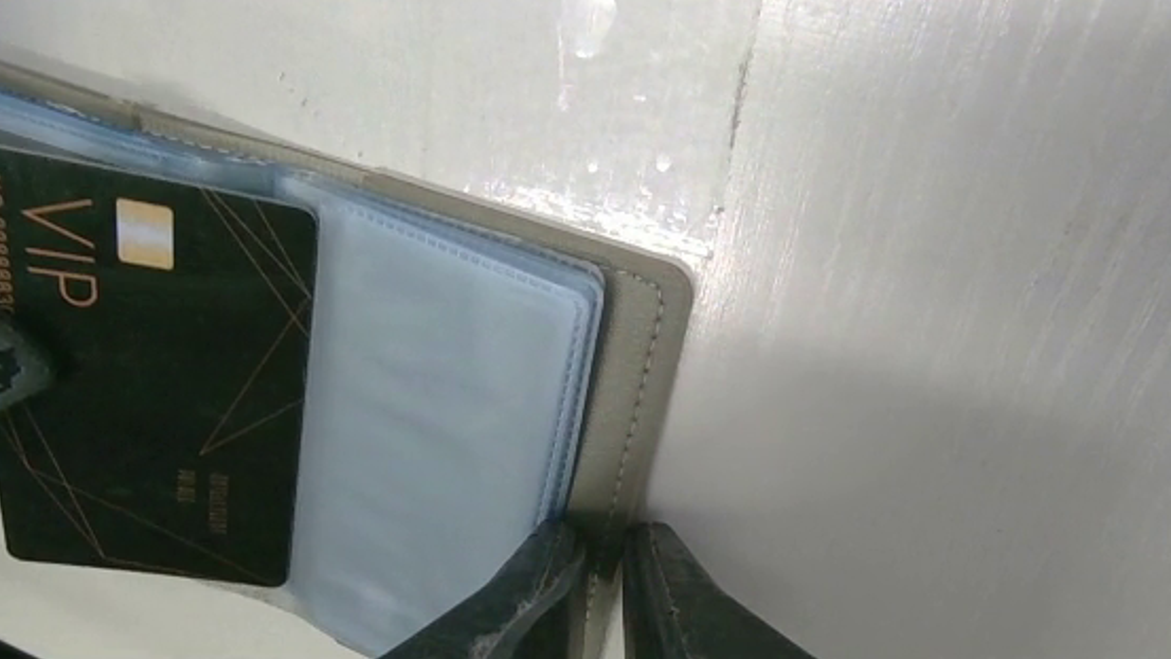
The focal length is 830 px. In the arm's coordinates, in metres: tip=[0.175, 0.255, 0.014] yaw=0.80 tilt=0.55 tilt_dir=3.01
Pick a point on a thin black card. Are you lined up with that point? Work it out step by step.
Thin black card: at (166, 293)
Spot straight below the gripper: (605, 540)
Offset right in the image ≈ -0.072 m
Offset up in the image ≈ 0.043 m
Image right, in the arm's axes = (cos(yaw), sin(yaw)) = (cos(0.80), sin(0.80)) = (0.697, 0.717)
Image up, in the arm's axes = (-sin(yaw), cos(yaw)) = (-0.717, 0.697)
Move = offset right × image right + offset up × image up = -0.072 × (0.697, 0.717) + 0.043 × (-0.717, 0.697) = (-0.081, -0.022) m
Goal = tip + move = (0.175, 0.255) + (-0.081, -0.022) = (0.094, 0.233) m
Length of the move = √((-0.081)² + (-0.022)²) = 0.084 m
Lined up (within 0.02 m)? 0.084 ≥ 0.02, so no
